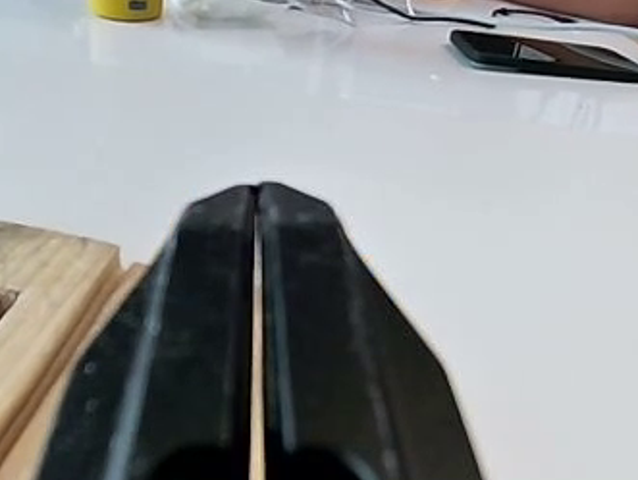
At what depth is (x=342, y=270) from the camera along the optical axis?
0.071 meters

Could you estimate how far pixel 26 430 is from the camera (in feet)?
0.420

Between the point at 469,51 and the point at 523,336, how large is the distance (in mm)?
339

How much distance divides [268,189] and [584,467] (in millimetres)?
153

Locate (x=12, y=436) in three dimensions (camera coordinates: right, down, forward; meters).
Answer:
(-0.067, 0.043, 0.126)

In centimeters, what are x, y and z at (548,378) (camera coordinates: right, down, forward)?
(7.8, 4.7, 22.0)

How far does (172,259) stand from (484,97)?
1.339ft

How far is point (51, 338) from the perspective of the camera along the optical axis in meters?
0.146

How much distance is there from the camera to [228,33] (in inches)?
19.12

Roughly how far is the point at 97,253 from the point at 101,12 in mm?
374

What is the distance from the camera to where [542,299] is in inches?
10.04

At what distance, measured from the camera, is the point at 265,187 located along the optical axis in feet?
0.295

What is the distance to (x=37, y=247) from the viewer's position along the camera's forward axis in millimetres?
174

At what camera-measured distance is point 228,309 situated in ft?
0.213

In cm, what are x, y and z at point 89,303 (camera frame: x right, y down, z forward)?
(-6.6, 1.9, 16.4)

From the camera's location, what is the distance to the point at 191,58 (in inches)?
16.72
